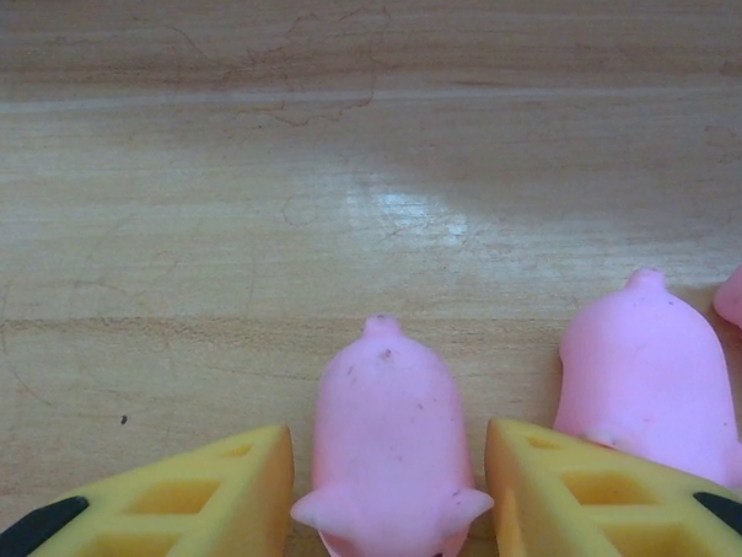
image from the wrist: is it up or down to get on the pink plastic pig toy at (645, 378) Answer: up
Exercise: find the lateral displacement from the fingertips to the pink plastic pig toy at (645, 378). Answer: right: 4.5 centimetres
